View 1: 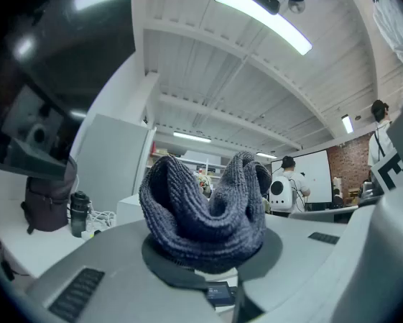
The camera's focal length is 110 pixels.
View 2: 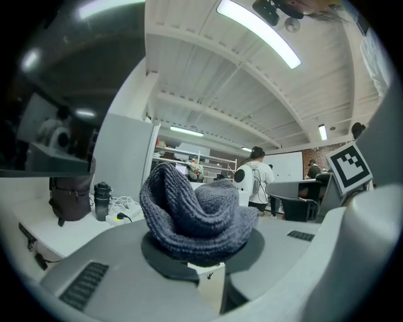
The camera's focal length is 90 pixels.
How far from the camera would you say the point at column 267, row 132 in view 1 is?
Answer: 3.00 metres or so.
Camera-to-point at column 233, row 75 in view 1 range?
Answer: Somewhere near 1.31 metres.
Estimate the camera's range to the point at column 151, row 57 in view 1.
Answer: It's 1.27 metres away.
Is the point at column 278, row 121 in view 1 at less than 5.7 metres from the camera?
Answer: yes
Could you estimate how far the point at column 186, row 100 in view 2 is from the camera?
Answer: Somewhere near 2.24 metres.
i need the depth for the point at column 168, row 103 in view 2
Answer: It's about 2.48 metres away.
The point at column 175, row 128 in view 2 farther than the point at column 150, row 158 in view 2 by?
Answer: Looks like 2.25 metres.
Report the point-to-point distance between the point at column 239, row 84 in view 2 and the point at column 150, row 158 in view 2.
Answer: roughly 2.15 metres
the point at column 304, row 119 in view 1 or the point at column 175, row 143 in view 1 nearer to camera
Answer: The closer one is the point at column 304, row 119 in view 1.
